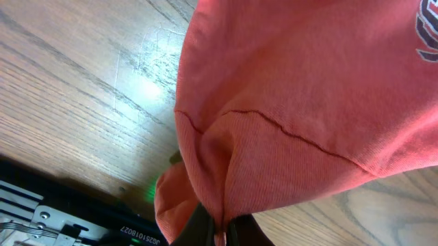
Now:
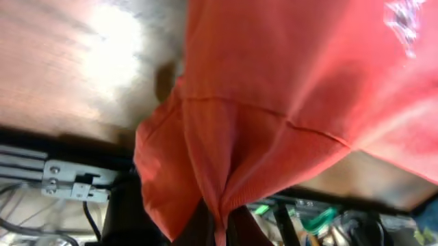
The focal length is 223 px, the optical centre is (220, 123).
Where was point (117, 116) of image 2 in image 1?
[122, 170]
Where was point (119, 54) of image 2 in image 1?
[135, 113]
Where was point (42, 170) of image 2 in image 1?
[33, 212]
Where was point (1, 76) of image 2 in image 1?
[25, 116]
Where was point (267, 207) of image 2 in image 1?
out of view
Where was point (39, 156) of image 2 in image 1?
[36, 197]
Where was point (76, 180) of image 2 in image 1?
[63, 230]
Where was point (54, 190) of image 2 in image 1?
[39, 236]
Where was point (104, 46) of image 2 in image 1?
[121, 104]
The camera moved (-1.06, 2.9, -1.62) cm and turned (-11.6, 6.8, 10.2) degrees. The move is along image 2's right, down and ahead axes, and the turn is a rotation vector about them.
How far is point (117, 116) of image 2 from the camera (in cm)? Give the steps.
In image 1: (122, 170)
Lens distortion: small
With the camera's turn undone = (122, 170) rotated by (11.6, -6.8, -10.2) degrees = (99, 145)
Shift in y = 145 - 116 = 29 px
Pixels from centre = 145 - 123 = 22 px
Depth = (focal length * move down - pixels from centre * move ahead) / shift = (223 * 2.9 - 22 * (-1.62)) / 29 = (646.7 - (-35.64)) / 29 = 682.34 / 29 = 23.5 cm
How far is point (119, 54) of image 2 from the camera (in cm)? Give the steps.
In image 1: (135, 113)
Lens distortion: small
With the camera's turn undone = (135, 113) rotated by (11.6, -6.8, -10.2) degrees = (96, 84)
Shift in y = 84 - 54 = 30 px
Pixels from centre = 84 - 123 = -39 px
Depth = (focal length * move down - pixels from centre * move ahead) / shift = (223 * 2.9 - (-39) * (-1.62)) / 30 = (646.7 - 63.18) / 30 = 583.52 / 30 = 19.5 cm
